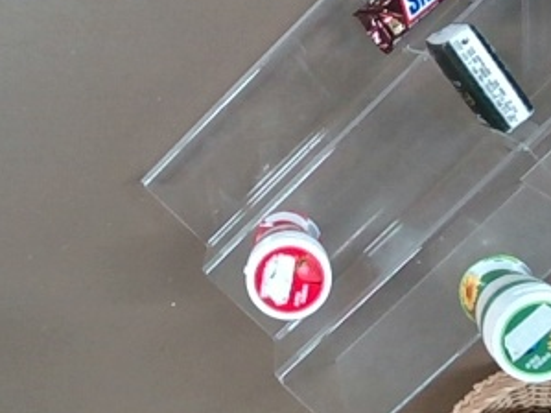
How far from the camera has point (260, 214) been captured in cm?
59.6

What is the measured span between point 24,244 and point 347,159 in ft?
0.912

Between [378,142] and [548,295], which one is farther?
[378,142]

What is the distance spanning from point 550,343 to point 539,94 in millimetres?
268

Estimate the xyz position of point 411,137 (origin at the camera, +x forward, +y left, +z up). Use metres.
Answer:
(0.597, -0.112, 0.057)

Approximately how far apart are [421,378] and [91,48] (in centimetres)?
36.0

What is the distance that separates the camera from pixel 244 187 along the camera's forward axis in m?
0.609

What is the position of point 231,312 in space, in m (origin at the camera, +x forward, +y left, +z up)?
(0.633, 0.038, -0.091)

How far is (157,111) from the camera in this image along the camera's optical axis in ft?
1.963

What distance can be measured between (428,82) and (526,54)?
0.277 ft

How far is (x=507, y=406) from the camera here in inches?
24.57

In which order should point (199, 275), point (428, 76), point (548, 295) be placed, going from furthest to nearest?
point (199, 275)
point (428, 76)
point (548, 295)

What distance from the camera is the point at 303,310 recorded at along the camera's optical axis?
425mm

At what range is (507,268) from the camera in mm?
430

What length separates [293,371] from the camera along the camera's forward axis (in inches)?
23.93

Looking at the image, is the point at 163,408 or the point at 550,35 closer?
the point at 550,35

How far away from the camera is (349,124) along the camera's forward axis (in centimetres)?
59.3

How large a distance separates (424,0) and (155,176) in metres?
0.257

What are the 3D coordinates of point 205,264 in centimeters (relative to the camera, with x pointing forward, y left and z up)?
(60.7, 5.7, -4.7)

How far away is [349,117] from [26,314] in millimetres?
319

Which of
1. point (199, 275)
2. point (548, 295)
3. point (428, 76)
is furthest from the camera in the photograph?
point (199, 275)

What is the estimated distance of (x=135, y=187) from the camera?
2.010 feet
